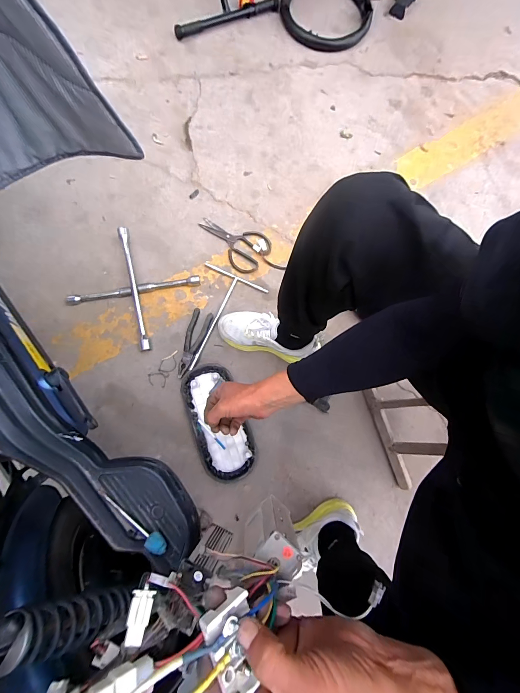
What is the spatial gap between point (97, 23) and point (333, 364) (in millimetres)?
1343

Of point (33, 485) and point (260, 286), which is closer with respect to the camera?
point (33, 485)

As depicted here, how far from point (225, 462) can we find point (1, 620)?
0.49m

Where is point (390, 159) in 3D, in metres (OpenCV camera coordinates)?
(0.418, -0.598, 0.946)

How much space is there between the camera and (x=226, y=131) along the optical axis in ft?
3.06

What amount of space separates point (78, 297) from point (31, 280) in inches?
5.92

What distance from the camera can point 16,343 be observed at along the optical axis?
0.47 meters

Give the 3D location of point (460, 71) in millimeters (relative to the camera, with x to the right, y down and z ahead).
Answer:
(687, -944, 1017)

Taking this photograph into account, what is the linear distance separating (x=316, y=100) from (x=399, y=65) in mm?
323

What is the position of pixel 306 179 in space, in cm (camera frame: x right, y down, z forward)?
(14.3, -51.7, 91.7)

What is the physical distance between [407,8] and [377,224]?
1307 mm

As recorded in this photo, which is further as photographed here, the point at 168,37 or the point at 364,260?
the point at 168,37

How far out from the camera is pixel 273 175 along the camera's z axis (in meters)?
0.91

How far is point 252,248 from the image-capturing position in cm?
85.3

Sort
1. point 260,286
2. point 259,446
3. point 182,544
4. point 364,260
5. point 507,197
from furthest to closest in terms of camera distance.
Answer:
point 507,197, point 260,286, point 259,446, point 182,544, point 364,260

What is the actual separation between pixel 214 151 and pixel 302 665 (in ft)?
3.61

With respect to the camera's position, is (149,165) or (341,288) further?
(149,165)

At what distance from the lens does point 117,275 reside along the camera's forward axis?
2.622ft

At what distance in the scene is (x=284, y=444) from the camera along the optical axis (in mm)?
750

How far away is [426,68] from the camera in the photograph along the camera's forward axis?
101.0cm

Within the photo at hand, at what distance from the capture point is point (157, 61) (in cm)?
94.8

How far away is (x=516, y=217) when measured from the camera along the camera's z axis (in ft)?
0.82

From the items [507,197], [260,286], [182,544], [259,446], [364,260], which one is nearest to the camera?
[364,260]
